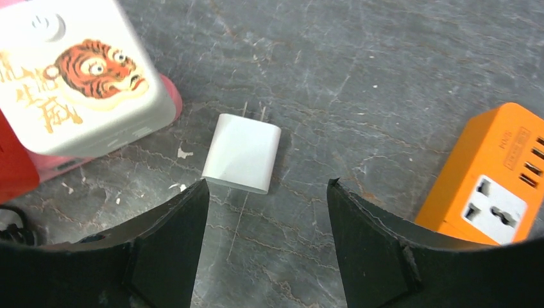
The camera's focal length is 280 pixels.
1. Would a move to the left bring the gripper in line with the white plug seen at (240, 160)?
Yes
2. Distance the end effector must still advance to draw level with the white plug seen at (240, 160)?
2.3 centimeters
